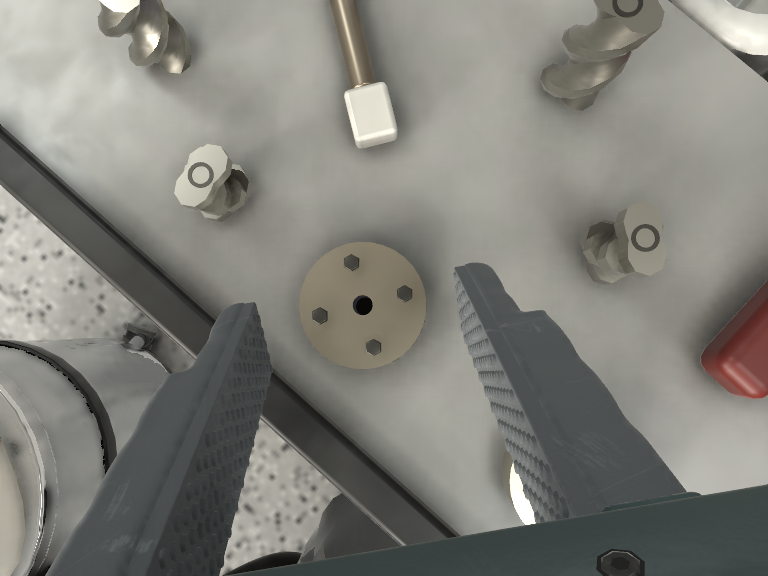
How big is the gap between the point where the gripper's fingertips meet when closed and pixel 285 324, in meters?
0.05

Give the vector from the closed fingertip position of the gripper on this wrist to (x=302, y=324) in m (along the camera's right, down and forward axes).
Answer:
(-0.021, 0.003, 0.023)

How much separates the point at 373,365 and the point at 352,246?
42 millimetres

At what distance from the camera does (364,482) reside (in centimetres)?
23.8

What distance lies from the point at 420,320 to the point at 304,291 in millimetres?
41

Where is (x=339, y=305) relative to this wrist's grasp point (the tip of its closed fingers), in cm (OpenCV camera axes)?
(-0.8, -0.4, 2.3)

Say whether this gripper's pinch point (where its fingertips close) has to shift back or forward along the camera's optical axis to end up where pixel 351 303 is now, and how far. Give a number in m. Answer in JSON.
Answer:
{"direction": "forward", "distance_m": 0.023}

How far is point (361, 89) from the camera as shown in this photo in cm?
24.1

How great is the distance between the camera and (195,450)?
0.415 ft

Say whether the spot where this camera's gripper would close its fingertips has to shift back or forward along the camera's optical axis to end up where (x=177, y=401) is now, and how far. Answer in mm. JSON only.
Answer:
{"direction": "back", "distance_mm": 63}

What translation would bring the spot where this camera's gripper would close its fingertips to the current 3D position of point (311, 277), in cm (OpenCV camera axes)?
(-1.8, -1.3, 2.4)

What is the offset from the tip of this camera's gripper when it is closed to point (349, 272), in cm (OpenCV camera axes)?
(-0.5, -1.5, 2.4)

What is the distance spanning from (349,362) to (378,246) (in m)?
0.04

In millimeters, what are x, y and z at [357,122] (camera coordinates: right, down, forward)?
(-10, -60, 241)

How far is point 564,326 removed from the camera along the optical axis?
247 millimetres

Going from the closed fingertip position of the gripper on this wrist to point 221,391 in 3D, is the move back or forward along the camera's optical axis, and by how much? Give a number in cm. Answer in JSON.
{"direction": "back", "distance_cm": 5.7}

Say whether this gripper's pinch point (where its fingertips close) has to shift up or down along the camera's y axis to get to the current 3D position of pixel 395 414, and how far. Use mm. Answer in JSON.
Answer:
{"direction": "down", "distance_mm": 37}

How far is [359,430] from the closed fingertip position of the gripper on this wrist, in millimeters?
58

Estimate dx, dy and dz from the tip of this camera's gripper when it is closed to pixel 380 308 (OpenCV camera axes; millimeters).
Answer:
(6, -3, 23)

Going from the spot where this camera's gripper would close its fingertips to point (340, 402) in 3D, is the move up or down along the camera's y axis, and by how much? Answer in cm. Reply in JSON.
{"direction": "down", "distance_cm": 3.3}
